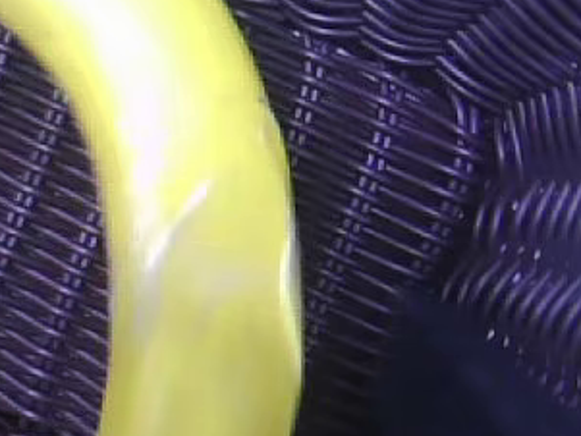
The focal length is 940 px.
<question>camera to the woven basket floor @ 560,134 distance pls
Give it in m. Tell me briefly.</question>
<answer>The depth is 0.214 m.</answer>
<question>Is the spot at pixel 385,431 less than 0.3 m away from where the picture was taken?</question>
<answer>yes</answer>
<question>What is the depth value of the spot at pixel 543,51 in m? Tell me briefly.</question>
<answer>It's 0.205 m away.</answer>
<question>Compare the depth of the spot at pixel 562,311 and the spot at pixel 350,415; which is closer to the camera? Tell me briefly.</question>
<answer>The closer one is the spot at pixel 562,311.</answer>
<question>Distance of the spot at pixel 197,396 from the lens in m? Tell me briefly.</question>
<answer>Approximately 0.121 m.</answer>
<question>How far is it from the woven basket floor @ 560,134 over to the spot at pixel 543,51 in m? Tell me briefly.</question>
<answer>Approximately 0.020 m.</answer>
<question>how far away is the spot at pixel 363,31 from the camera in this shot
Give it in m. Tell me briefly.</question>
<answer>0.232 m or so.</answer>
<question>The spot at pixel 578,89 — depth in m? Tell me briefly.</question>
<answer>Estimated at 0.204 m.</answer>
